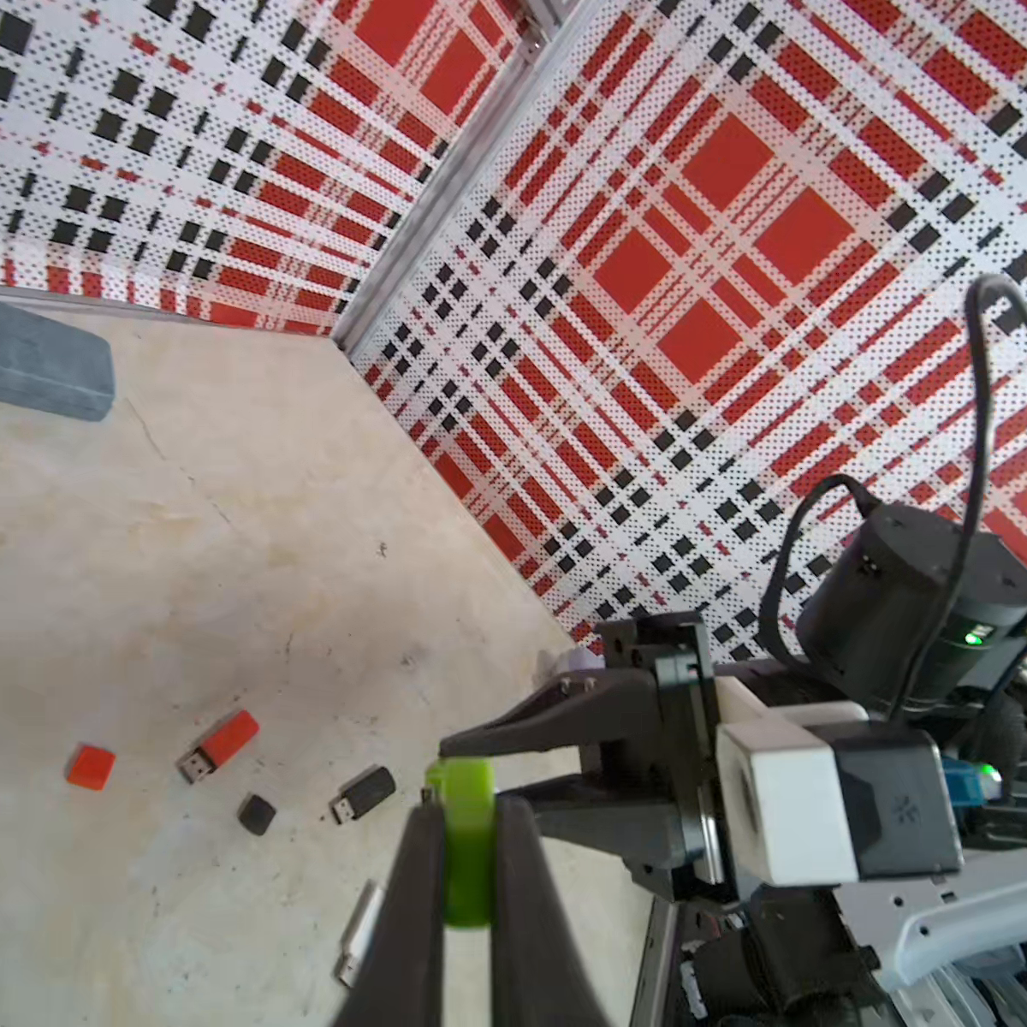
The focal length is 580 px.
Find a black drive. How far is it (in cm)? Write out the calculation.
Pixel: (363, 794)
Edge pixels: (332, 815), (392, 775)
Size in the image = sqrt((392 - 332)^2 + (815 - 775)^2) = 72 px
Physical size: about 4.9 cm
Distance from the camera = focal length * physical size / size in the image = 580 * 4.9 / 72 = 39.5 cm
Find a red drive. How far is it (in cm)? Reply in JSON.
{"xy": [222, 743], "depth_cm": 34.9}
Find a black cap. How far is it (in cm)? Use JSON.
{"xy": [256, 814], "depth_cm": 33.8}
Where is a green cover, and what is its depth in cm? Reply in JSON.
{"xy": [467, 858], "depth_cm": 8.9}
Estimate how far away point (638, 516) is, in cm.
75.6
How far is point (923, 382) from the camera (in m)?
0.607
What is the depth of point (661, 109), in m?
0.667
